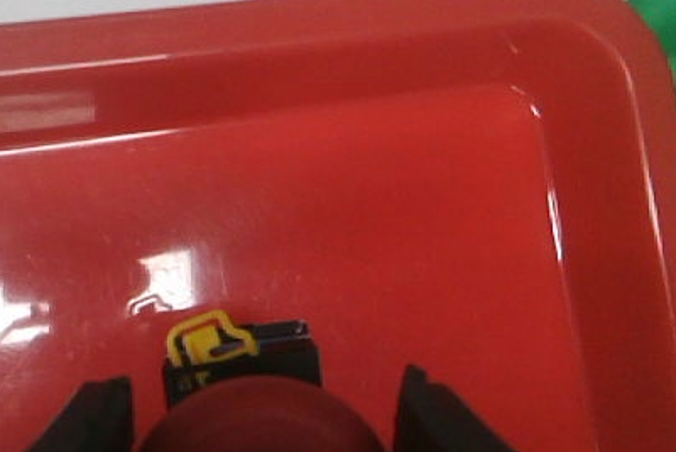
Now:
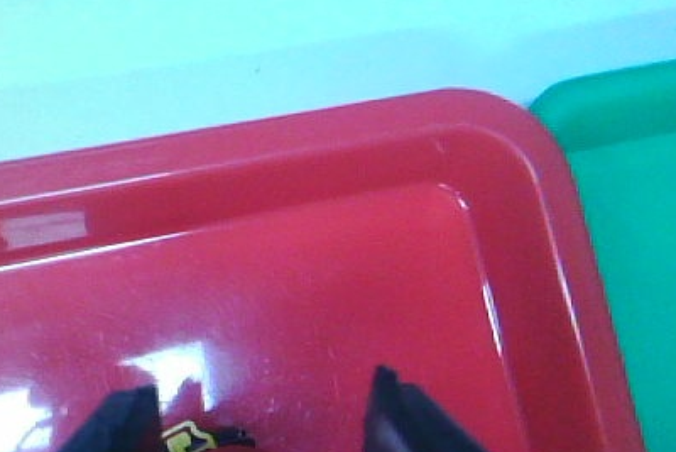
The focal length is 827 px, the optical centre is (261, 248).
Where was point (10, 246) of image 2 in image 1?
[6, 128]
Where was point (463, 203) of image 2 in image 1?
[536, 110]
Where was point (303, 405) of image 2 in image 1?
[335, 331]
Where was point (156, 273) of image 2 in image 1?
[174, 170]
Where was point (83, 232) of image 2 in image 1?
[93, 117]
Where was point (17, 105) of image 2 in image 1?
out of view
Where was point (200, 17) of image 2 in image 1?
out of view
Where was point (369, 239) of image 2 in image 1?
[422, 146]
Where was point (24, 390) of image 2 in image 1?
[17, 296]
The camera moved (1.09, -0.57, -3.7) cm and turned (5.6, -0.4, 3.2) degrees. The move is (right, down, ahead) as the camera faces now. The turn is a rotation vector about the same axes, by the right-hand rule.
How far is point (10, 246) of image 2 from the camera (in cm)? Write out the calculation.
Same point in image 1: (6, 128)
Lens distortion: small
Corrected for the turn = (6, 128) rotated by (-5.6, 0.4, -3.2) degrees = (10, 224)
Disparity in y = 224 − 246 = -22 px
Pixels from centre = 224 − 248 = -24 px
Depth = (focal length × move down − pixels from centre × move ahead) / disparity = (827 × (-0.57) − (-24) × (-3.7)) / (-22) = (-471.39 − 88.8) / (-22) = -560.19 / (-22) = 25.5 cm
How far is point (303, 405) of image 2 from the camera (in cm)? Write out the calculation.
Same point in image 1: (335, 331)
Lens distortion: small
Corrected for the turn = (335, 331) rotated by (-5.6, 0.4, -3.2) degrees = (349, 409)
Disparity in x = 349 − 303 = 46 px
Pixels from centre = 349 − 261 = 88 px
Depth = (focal length × move right − pixels from centre × move ahead) / disparity = (827 × 1.09 − 88 × (-3.7)) / 46 = (901.43 − (-325.6)) / 46 = 1227.03 / 46 = 26.7 cm
